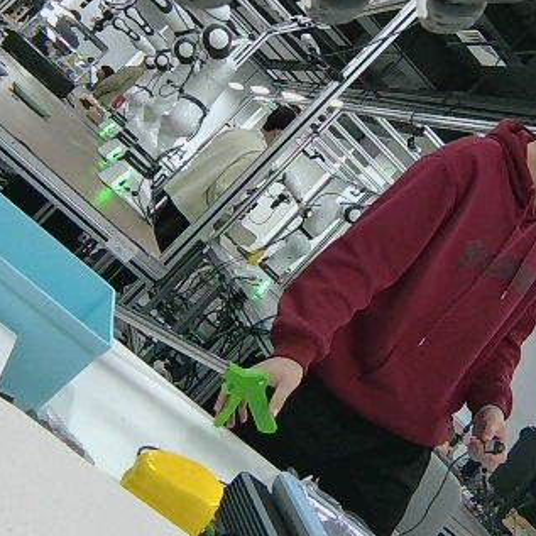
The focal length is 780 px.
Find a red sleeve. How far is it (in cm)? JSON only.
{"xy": [367, 259], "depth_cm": 144.0}
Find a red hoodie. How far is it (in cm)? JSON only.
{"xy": [413, 315], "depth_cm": 148.5}
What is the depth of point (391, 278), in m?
1.462
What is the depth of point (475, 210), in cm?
149.9
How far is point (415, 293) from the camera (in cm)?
148.5
